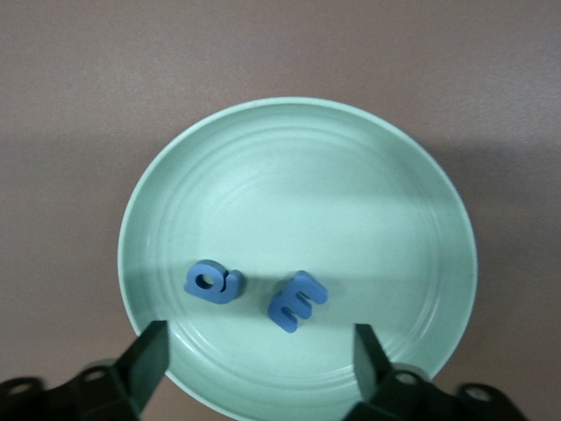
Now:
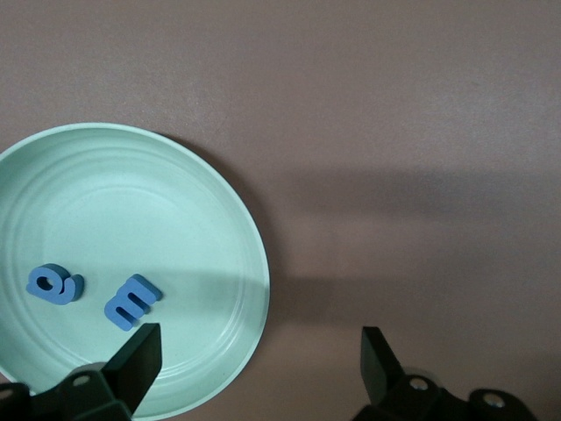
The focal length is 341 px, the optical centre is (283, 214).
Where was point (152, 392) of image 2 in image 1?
[316, 399]
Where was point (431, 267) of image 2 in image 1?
out of view
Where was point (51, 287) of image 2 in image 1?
[210, 285]
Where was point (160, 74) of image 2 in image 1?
[341, 34]
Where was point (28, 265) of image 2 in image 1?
[183, 261]
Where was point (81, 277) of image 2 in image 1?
[240, 274]
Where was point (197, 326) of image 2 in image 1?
hidden
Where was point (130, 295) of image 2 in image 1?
[297, 293]
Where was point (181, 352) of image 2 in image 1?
[348, 356]
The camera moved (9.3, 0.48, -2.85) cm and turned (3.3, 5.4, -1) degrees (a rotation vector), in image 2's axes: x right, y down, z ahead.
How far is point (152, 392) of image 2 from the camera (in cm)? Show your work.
Match in image 1: (316, 399)
Lens distortion: small
Corrected for the turn = (316, 399) rotated by (-3.3, -5.4, 1) degrees = (281, 425)
Disparity in x = 281 - 152 = 129 px
Pixels from centre = 281 - 283 = -2 px
Depth = (focal length * move right - pixels from centre * move ahead) / disparity = (341 * 9.3 - (-2) * (-2.85)) / 129 = (3171.3 - 5.7) / 129 = 3165.6 / 129 = 24.5 cm
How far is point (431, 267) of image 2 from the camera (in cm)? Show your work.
Match in image 1: out of view, so can't triangulate
Estimated depth: about 24.0 cm
